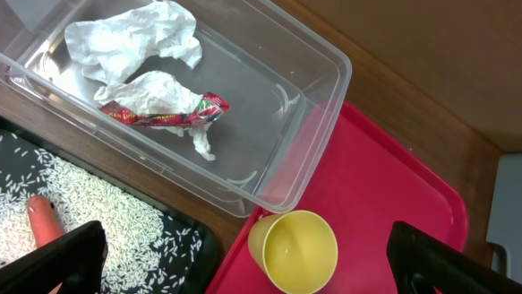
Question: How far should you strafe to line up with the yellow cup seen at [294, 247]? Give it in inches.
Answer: Right: 2.0 in.

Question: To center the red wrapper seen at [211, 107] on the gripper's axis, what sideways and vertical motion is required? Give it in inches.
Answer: Left: 1.5 in; down: 1.4 in.

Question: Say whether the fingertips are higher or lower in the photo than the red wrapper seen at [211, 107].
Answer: Lower.

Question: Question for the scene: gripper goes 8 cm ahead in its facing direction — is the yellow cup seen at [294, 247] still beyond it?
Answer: Yes.

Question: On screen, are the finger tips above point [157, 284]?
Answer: Yes.

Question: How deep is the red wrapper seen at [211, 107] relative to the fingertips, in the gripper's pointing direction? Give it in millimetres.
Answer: 212 mm.

